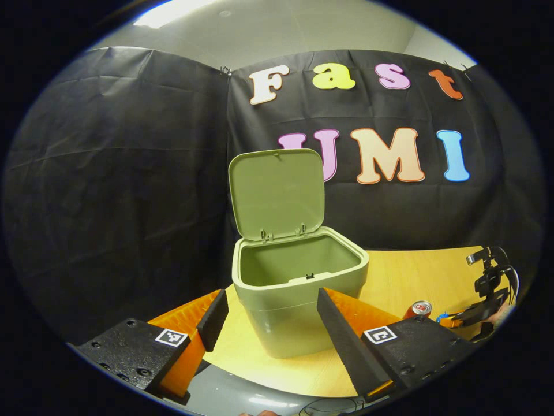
Along the viewing direction, how far away is pixel (124, 211)? In centimetres, please. -> 45.3 centimetres
Camera distance of pixel (164, 308)? In centimetres, please. -> 54.5 centimetres
Give me the depth of pixel (380, 107). In centimetres, please. -> 64.5 centimetres
What distance is pixel (284, 237) from the camera at? In centimetres, please. -> 36.1 centimetres
distance camera pixel (187, 208)
In centimetres, please. -> 72.3 centimetres
